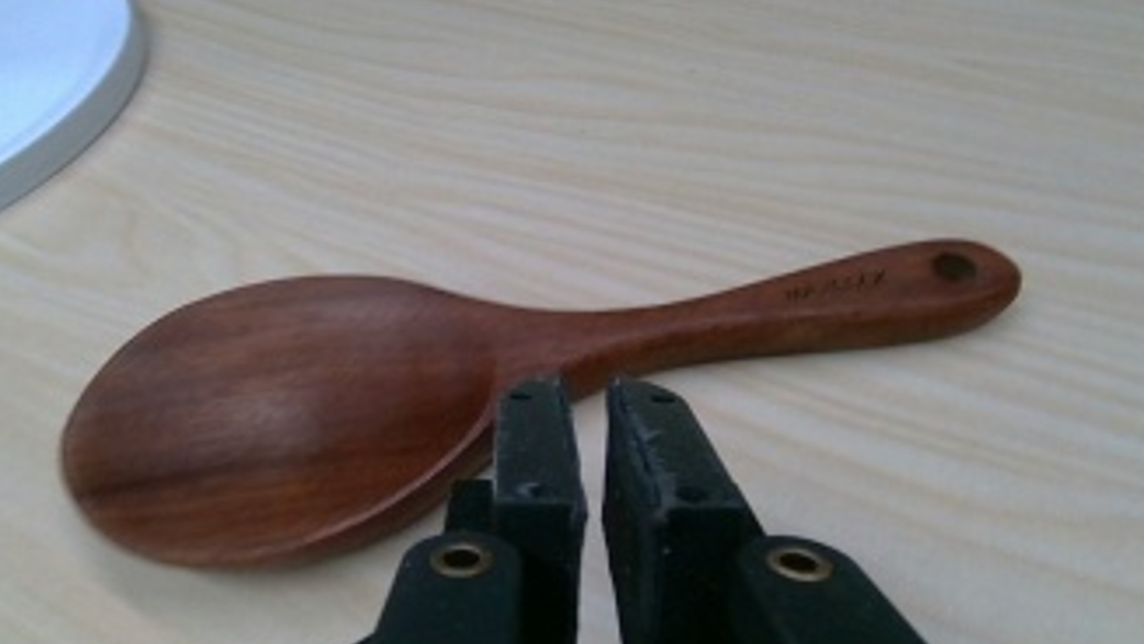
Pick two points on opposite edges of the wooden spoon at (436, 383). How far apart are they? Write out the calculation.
True span: about 21.0 cm
Endpoints: (69, 475), (985, 246)
Span in pixels = sqrt((985 - 69)^2 + (475 - 246)^2) = 944 px
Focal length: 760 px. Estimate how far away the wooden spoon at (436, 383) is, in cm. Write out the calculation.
Distance = focal length * true span / span in pixels = 760 * 21.0 / 944 = 16.9 cm
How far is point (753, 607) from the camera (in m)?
0.066
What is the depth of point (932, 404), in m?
0.167
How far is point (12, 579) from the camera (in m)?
0.154
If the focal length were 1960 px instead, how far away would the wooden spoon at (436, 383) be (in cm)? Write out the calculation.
Distance = focal length * true span / span in pixels = 1960 * 21.0 / 944 = 43.6 cm
